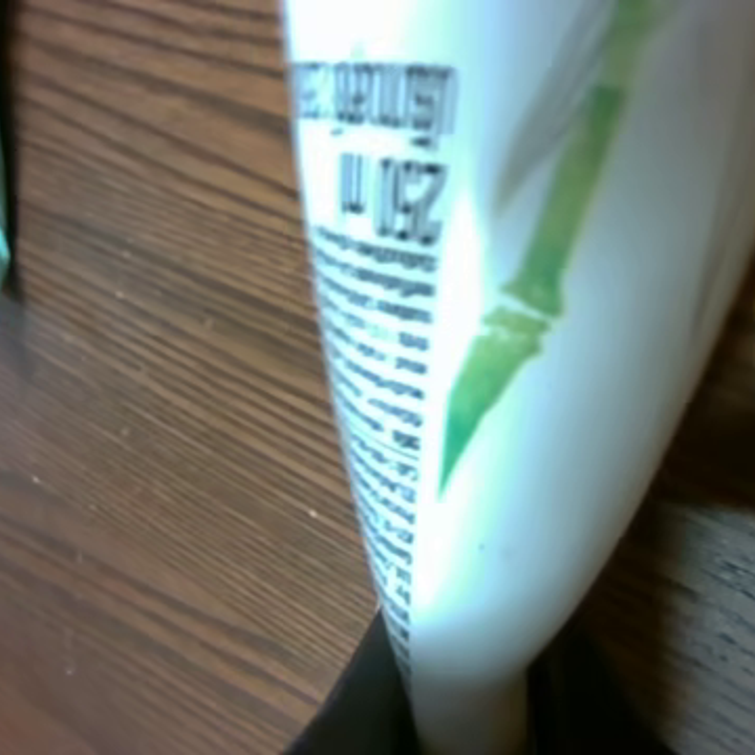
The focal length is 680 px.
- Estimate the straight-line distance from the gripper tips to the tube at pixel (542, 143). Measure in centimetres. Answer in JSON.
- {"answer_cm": 6.5}
